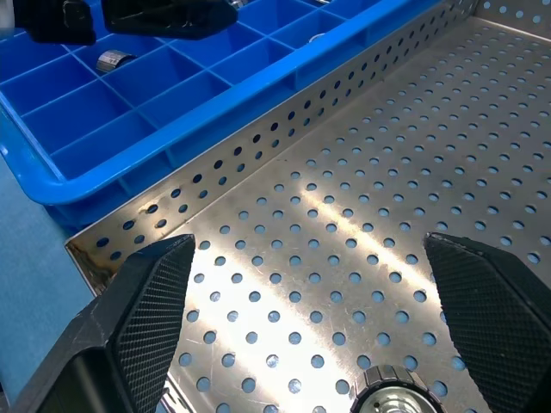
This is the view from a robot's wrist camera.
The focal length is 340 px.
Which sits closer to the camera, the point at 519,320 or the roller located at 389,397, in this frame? the point at 519,320
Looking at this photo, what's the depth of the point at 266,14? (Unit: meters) Close to 0.328 meters.
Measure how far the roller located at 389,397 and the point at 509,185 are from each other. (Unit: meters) About 0.168 meters apart.
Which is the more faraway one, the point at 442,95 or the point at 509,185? The point at 442,95 is farther.
